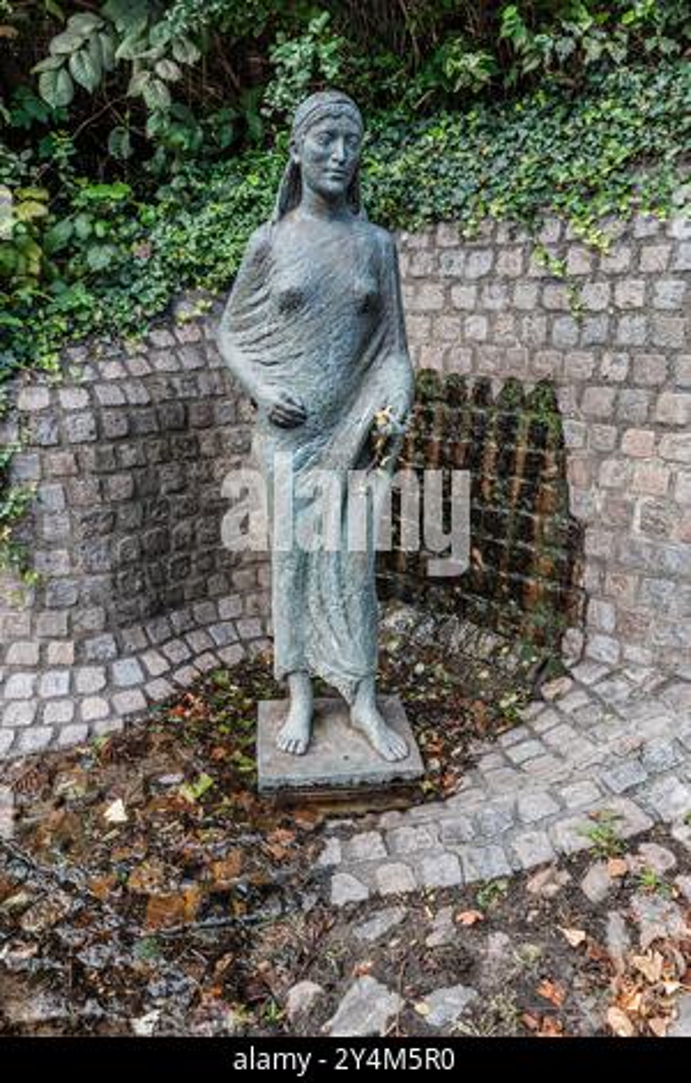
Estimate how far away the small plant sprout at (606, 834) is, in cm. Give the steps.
Edges: (606, 809), (606, 858)
Actual size ≈ 18.1 cm
Apparent size = 858 - 809 = 49 px
Focal length ≈ 820 px
Depth = focal length × actual size / apparent size = 820 × 18.1 / 49 = 302.9 cm
